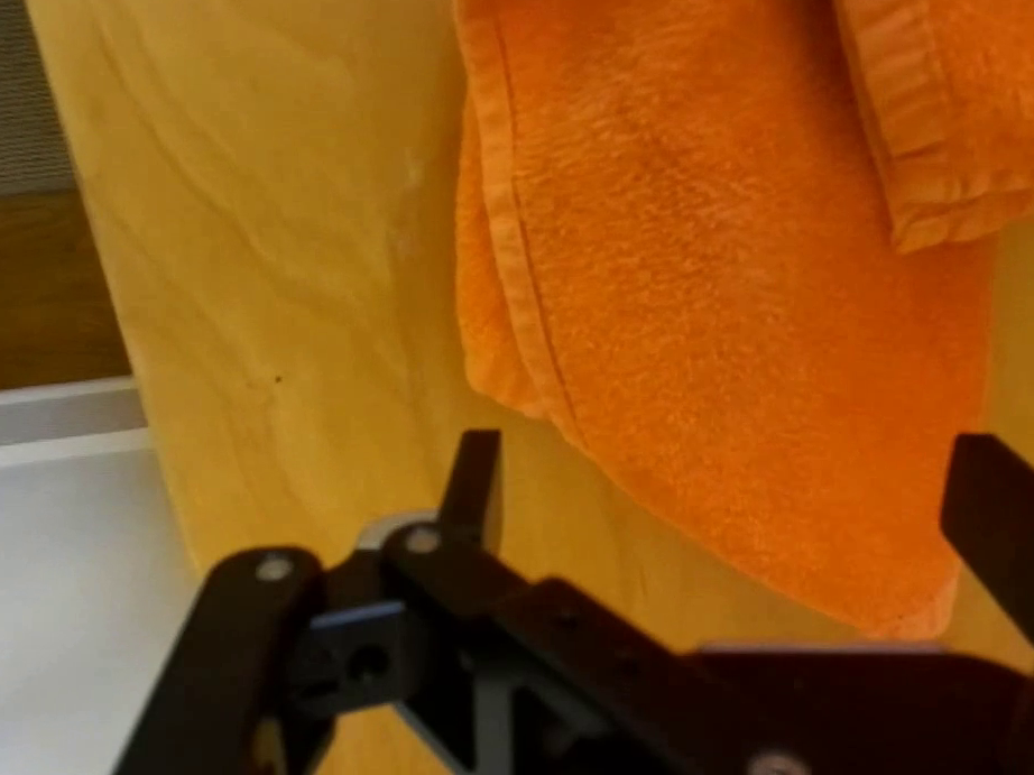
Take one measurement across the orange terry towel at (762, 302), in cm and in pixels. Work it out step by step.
True span: about 13.5 cm
Edges: (458, 302), (987, 302)
Span in the image = 987 - 458 = 529 px
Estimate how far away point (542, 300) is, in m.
0.184
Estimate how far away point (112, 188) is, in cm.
19.0
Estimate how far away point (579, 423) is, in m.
0.198
